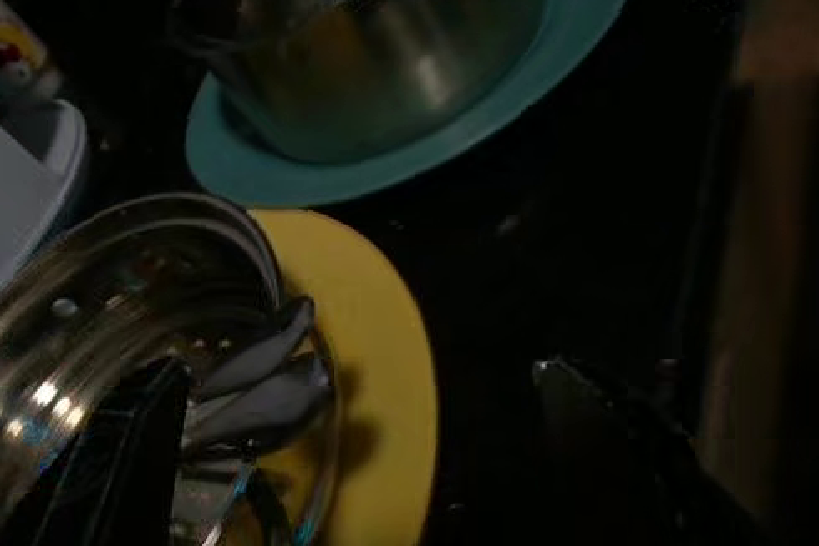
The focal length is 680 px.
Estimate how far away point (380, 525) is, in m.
0.172
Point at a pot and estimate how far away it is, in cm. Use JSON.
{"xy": [338, 70], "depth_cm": 25.1}
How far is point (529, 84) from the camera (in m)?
0.244
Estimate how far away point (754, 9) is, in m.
0.238
